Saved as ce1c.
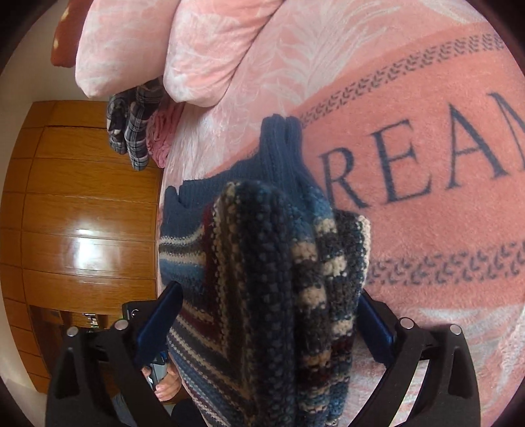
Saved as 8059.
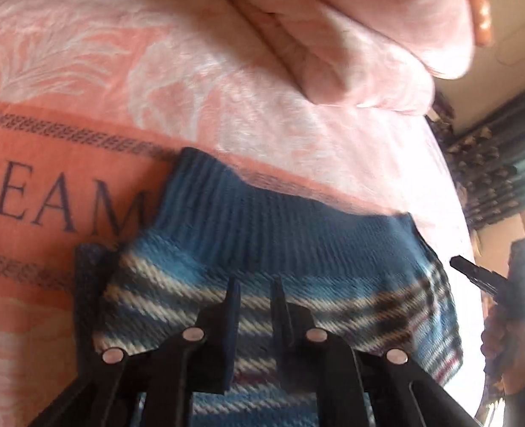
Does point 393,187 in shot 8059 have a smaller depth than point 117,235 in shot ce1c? yes
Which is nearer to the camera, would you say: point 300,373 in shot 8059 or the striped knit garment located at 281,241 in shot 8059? point 300,373 in shot 8059
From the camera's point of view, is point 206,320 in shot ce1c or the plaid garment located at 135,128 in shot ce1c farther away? the plaid garment located at 135,128 in shot ce1c
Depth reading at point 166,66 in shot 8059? approximately 22.6 centimeters
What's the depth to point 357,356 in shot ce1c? approximately 8.3 centimeters
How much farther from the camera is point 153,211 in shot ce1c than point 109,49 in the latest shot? 165.6 centimeters
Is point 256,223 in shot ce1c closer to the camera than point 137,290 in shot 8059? yes
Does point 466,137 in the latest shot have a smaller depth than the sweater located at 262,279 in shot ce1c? no
